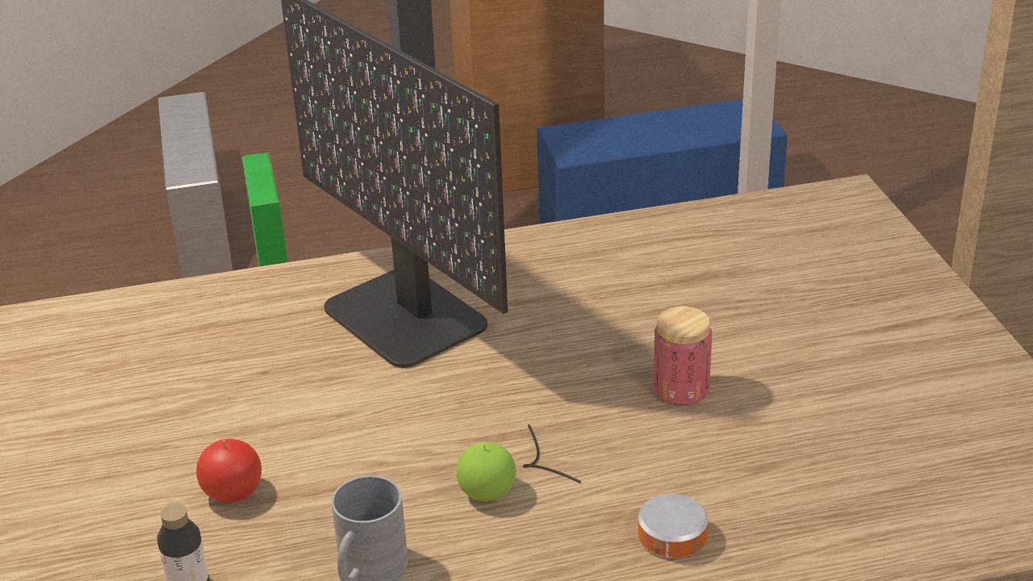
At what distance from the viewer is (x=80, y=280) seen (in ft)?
12.540

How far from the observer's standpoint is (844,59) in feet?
15.209

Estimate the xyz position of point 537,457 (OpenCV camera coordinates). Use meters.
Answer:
(0.028, 0.220, 1.968)

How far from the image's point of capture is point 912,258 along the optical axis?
92.26 inches

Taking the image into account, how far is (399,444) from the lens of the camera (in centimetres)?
200.6

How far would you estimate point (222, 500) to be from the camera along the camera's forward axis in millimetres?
1896

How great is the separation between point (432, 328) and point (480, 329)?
71 millimetres

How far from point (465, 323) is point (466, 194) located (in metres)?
0.305

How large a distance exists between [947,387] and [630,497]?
19.57 inches

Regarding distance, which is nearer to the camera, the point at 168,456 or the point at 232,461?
the point at 232,461

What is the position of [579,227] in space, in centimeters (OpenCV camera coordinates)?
(10.2, -10.4, 245.5)

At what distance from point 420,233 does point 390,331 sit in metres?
0.181

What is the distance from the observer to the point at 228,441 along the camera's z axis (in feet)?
6.248

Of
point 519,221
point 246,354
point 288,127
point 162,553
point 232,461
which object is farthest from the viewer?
point 288,127

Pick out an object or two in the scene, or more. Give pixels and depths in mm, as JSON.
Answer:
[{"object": "jar", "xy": [682, 355], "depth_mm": 2002}, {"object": "monitor", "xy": [401, 181], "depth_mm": 2094}]

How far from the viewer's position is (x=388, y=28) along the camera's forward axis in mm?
5071

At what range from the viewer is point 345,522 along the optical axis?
68.33 inches

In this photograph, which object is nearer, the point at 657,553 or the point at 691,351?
the point at 657,553
